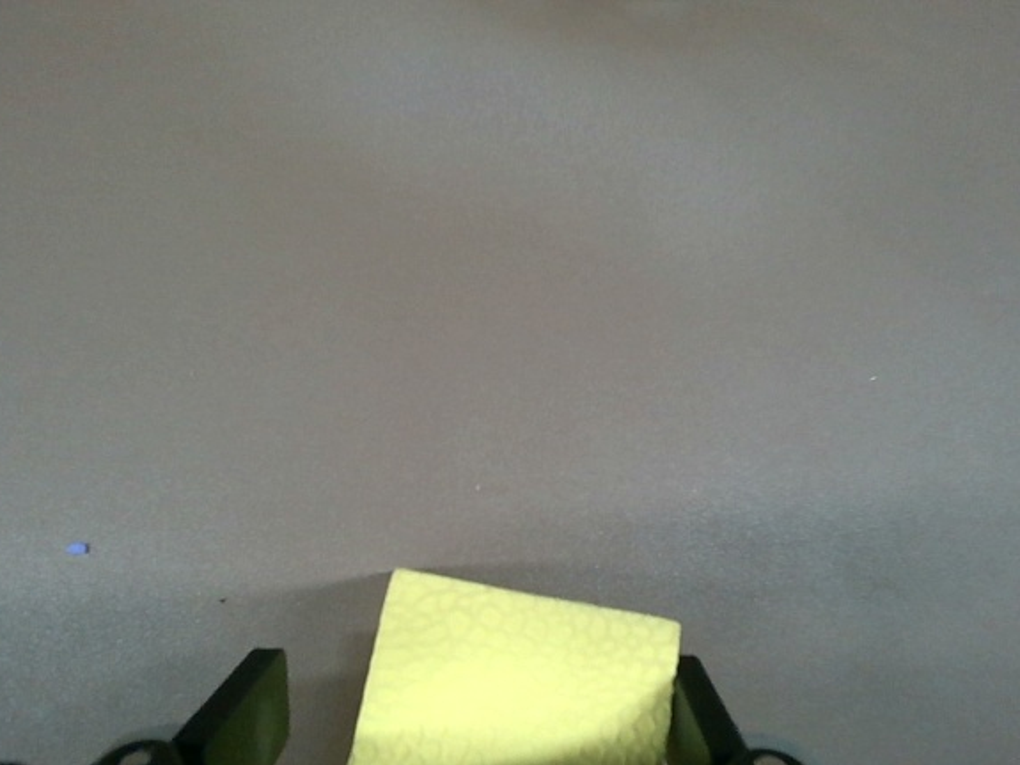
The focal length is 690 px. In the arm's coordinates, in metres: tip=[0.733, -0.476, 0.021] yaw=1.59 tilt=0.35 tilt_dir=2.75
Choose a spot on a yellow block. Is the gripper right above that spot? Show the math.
Yellow block: pixel (513, 712)
Where the gripper would land: (475, 693)
Offset right in the picture: about 0.004 m
Offset up in the picture: about 0.001 m
Picture right, in the arm's axes = (cos(yaw), sin(yaw)) = (cos(1.59), sin(1.59)) = (-0.019, 1.000)
Picture up, in the arm's axes = (-sin(yaw), cos(yaw)) = (-1.000, -0.019)
Move = offset right * picture right + offset up * picture up = 0.004 * (-0.019, 1.000) + 0.001 * (-1.000, -0.019) = (-0.001, 0.004) m
New position = tip + move = (0.733, -0.476) + (-0.001, 0.004) = (0.732, -0.472) m
Distance to move = sqrt((-0.001)^2 + 0.004^2) = 0.004 m
Lined up (within 0.02 m)? 0.004 < 0.02, so yes
